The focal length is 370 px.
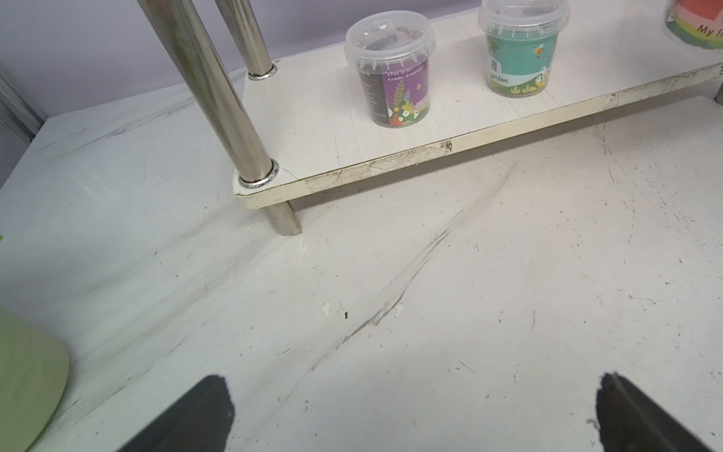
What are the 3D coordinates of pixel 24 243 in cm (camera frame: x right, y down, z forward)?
(-32.2, 1.2, 42.4)

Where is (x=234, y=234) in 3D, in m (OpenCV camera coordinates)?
(-0.111, 0.005, 0.365)

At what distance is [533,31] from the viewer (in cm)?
24.6

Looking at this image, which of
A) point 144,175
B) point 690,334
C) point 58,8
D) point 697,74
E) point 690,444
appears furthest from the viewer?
point 58,8

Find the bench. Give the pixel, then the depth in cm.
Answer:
(528, 288), 26.5 cm

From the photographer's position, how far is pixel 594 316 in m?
0.241

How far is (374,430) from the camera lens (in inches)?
9.44

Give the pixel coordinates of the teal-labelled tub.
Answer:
[522,48]

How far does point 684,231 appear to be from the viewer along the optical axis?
25.7cm

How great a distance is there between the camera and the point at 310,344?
0.928 ft

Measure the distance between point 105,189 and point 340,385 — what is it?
35.1 cm

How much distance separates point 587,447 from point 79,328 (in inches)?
14.62

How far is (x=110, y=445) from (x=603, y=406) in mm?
296

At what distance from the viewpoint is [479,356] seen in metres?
0.247

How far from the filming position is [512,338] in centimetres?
24.7

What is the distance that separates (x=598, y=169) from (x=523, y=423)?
21.6 centimetres

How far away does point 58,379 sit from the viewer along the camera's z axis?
0.299 meters

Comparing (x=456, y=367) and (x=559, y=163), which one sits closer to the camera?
(x=456, y=367)

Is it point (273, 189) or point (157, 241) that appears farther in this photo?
point (157, 241)
